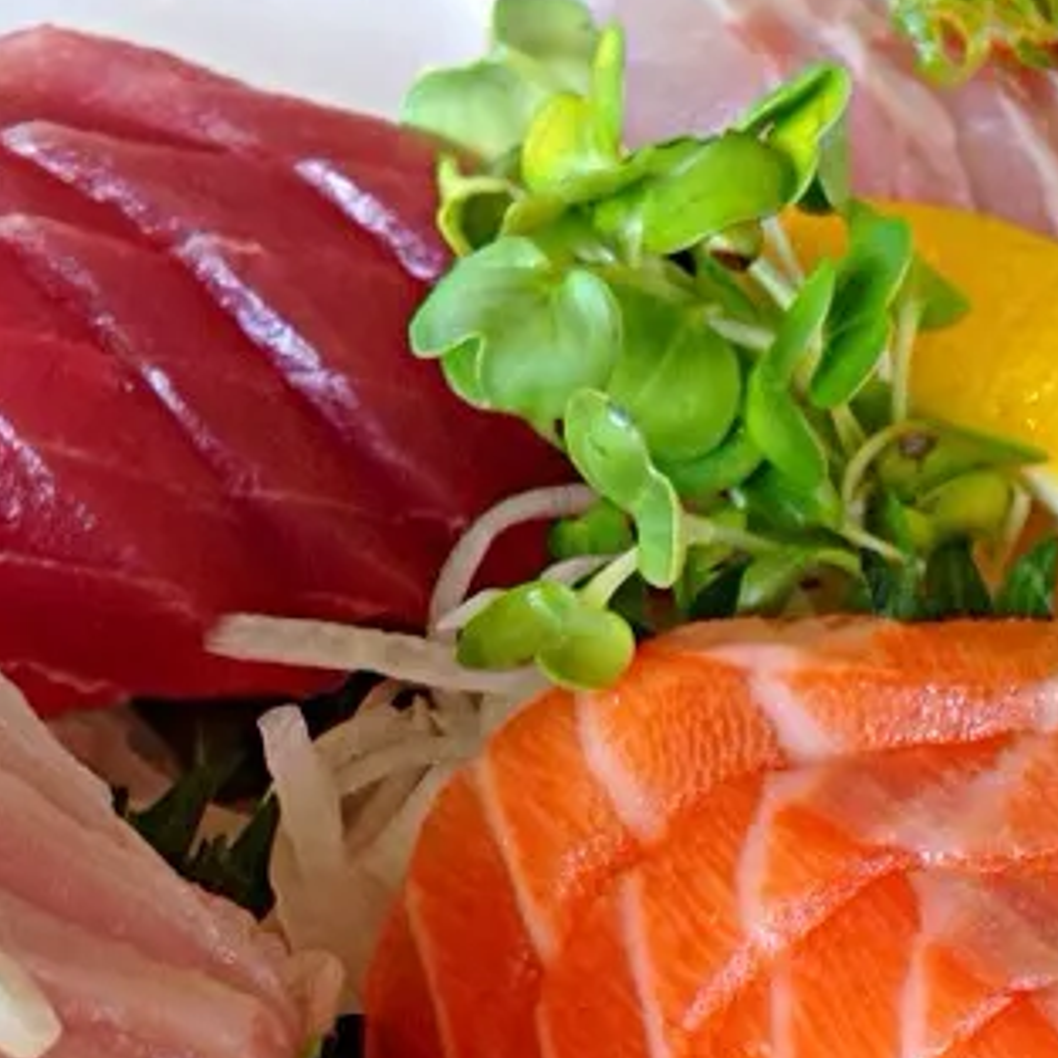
<question>Quick one: depth of the white fish sashimi @ (1022,130)?
A) 33 cm
B) 59 cm</question>
<answer>A</answer>
<question>I'd like to know the width of the microgreen garnish @ (691,356).
A) 8 cm
B) 4 cm</question>
<answer>B</answer>
<question>Guess how far the microgreen garnish @ (691,356) is from the lens.
A) 27 cm
B) 50 cm</question>
<answer>A</answer>
